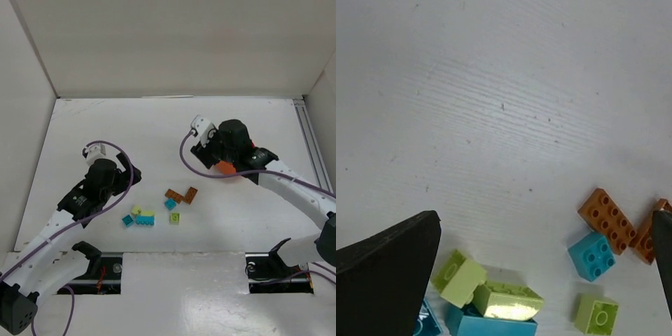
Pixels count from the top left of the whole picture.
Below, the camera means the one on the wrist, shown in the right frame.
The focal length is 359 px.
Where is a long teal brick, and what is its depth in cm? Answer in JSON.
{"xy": [491, 329], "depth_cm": 26.3}
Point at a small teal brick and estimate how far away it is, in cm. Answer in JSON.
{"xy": [591, 255], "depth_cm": 31.8}
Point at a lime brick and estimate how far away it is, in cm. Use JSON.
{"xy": [597, 314], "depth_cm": 32.4}
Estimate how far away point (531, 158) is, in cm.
30.4
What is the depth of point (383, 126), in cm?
24.6
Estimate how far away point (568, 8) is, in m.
0.31
